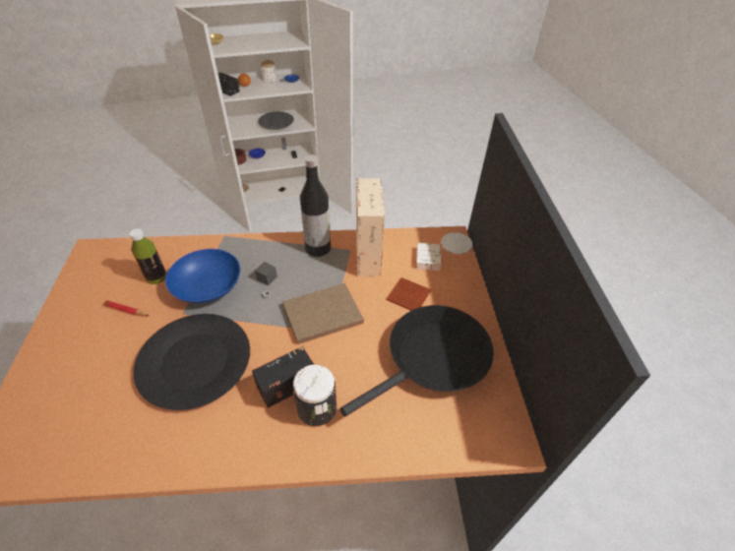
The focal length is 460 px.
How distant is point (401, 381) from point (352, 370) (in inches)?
4.92

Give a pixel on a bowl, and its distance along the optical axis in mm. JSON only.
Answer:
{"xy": [203, 275], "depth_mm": 1249}

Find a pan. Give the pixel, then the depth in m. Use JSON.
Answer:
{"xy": [434, 352], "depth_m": 1.094}

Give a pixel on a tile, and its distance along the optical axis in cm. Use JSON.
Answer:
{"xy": [408, 294], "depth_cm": 121.5}

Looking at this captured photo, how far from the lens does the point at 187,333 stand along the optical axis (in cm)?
111.4

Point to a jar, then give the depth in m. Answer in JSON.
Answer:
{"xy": [315, 395], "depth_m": 0.890}

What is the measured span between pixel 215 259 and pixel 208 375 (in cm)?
35.9

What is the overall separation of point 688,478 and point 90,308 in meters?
2.153

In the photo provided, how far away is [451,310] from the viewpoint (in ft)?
3.737

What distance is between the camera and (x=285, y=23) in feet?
7.899

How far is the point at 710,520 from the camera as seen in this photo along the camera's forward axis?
65.66 inches

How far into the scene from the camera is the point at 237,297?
3.949 ft

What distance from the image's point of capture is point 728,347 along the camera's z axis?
2192 mm

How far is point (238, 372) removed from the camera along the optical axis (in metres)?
1.034

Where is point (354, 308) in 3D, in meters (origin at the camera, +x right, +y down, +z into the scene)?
(-0.032, 0.084, 1.161)

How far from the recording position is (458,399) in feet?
3.331

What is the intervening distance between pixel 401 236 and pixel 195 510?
1.243 meters

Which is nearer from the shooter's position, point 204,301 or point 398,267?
point 204,301

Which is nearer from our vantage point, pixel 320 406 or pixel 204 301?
pixel 320 406

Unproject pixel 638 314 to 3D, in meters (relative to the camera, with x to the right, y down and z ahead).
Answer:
(1.364, 0.197, 2.321)

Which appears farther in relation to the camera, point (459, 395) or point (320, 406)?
point (459, 395)
